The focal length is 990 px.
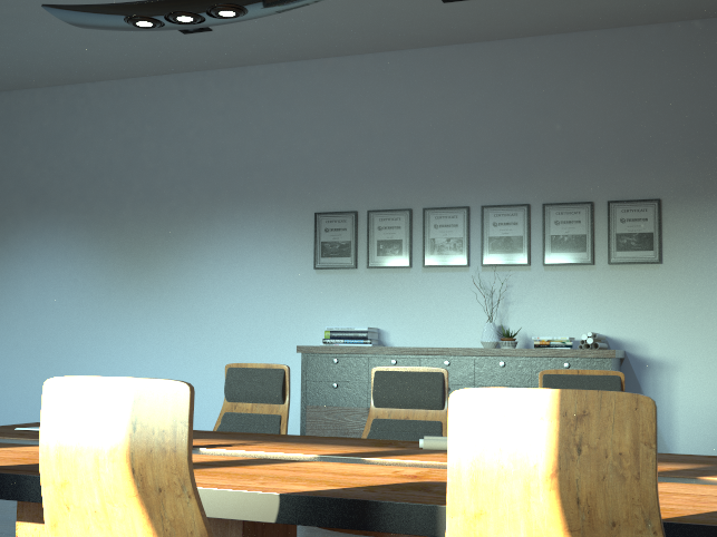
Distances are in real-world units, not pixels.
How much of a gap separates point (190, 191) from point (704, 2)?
14.7 ft

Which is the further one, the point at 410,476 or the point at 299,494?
the point at 410,476

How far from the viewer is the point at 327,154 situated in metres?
8.43

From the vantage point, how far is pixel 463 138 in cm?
804

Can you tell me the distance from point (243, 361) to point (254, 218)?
4.09 feet

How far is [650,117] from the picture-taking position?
7569 mm

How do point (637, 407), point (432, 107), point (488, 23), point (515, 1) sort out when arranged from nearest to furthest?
point (637, 407) → point (515, 1) → point (488, 23) → point (432, 107)

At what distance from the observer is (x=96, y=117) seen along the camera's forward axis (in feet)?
30.4

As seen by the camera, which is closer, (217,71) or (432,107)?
(432,107)

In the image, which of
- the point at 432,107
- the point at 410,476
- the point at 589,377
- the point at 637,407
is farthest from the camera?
the point at 432,107

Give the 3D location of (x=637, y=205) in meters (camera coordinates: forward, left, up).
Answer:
(7.52, -2.09, 0.47)

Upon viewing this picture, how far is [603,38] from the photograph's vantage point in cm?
774

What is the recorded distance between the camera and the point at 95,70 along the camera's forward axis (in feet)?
29.2

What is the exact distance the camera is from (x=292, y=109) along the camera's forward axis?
28.1 ft

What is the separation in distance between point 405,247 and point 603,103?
1.91 m

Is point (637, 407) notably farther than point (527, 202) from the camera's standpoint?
No

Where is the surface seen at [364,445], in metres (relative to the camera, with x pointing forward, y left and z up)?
(4.18, -0.02, -0.75)

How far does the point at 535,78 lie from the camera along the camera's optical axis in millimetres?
7885

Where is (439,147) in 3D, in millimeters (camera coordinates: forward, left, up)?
(8101, -662, 987)

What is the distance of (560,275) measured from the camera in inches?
303

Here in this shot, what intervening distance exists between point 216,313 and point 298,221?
3.61ft

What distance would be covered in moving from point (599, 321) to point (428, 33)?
2.61m

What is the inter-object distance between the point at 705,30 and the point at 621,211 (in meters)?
1.47
